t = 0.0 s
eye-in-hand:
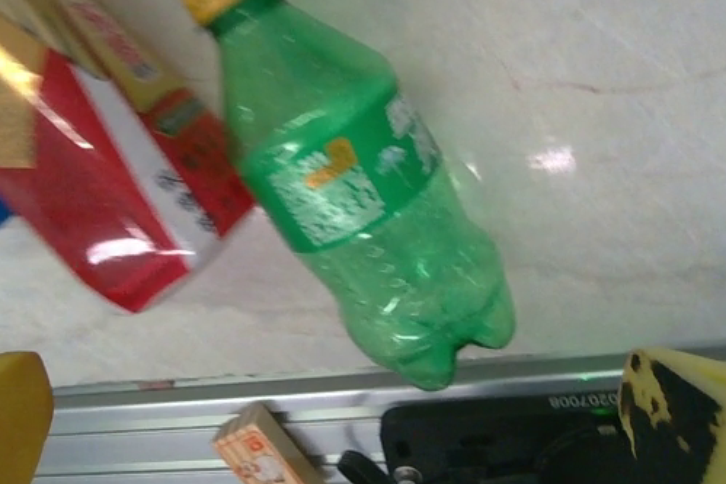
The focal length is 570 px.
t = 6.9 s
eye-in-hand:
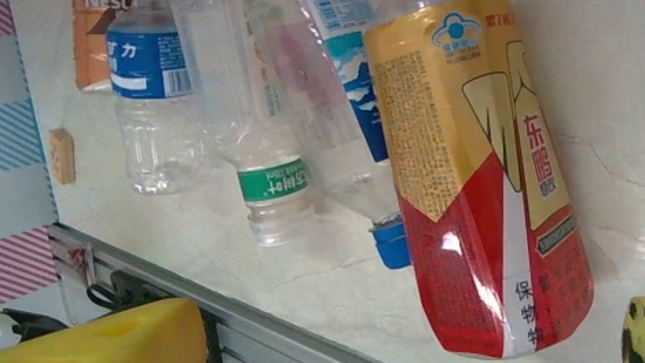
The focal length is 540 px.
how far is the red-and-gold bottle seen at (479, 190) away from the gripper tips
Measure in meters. around 0.111 m
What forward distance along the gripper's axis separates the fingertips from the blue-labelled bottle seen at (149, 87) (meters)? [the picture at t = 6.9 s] around 0.268 m
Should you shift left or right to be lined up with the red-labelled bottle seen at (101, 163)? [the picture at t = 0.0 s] left
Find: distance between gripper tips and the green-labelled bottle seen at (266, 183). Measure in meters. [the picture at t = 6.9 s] around 0.240 m
